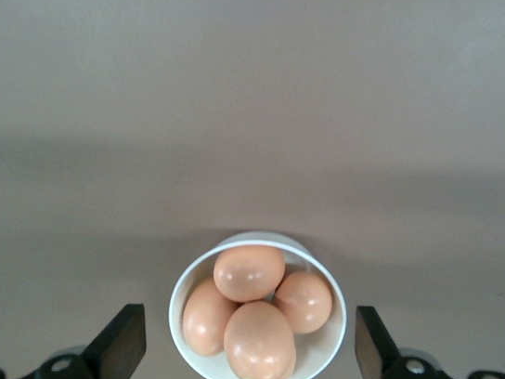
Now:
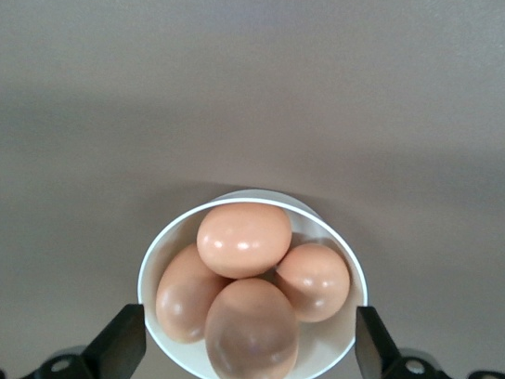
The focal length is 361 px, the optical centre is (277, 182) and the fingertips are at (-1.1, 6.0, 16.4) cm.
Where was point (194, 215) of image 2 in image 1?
[209, 258]
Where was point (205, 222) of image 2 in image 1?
[218, 261]
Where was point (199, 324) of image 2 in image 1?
[218, 340]
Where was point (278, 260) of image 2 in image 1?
[275, 286]
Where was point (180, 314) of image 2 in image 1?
[203, 333]
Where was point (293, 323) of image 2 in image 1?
[290, 335]
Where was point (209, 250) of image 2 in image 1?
[223, 282]
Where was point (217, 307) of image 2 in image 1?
[232, 325]
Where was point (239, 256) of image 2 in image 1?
[246, 285]
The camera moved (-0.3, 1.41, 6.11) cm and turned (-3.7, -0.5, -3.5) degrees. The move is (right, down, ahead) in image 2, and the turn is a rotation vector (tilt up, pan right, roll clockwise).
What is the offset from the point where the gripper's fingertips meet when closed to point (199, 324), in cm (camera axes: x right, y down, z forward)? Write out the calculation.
In image 1: (218, 340)
Lens distortion: small
Corrected for the turn = (218, 340) rotated by (3.7, 0.5, 3.5) degrees = (214, 309)
Parallax in x = 214 - 199 = 15 px
Pixels from centre = 214 - 277 = -63 px
Depth = (focal length · move right - pixels from centre · move ahead) / parallax = (361 · (-0.3) - (-63) · 6.11) / 15 = (-108.3 - (-384.93)) / 15 = 276.63 / 15 = 18.4 cm
Right of the camera = (x - centre x) · depth / focal length = (199 - 277) · 18.4 / 361 = -4.0 cm
Down from the camera = (y - centre y) · depth / focal length = (324 - 182) · 18.4 / 361 = 7.2 cm
From the fingertips = (right, down, depth) - fingertips = (-4.0, 7.2, 18.4) - (-1.1, 6.0, 16.4) = (-2.9, 1.2, 2.0) cm
Between the fingers? no
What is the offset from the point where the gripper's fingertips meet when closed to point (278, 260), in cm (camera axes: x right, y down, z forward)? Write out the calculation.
In image 1: (275, 286)
Lens distortion: small
Corrected for the turn = (275, 286) rotated by (3.7, 0.5, 3.5) degrees = (273, 261)
Parallax in x = 273 - 278 = -5 px, too small to triangulate
Depth ≈ 19.1 cm
Right of the camera = (x - centre x) · depth / focal length = (278 - 277) · 19.1 / 361 = 0.1 cm
Down from the camera = (y - centre y) · depth / focal length = (260 - 182) · 19.1 / 361 = 4.1 cm
From the fingertips = (right, down, depth) - fingertips = (0.1, 4.1, 19.1) - (-1.1, 6.0, 16.4) = (1.2, -1.9, 2.7) cm
Between the fingers? no
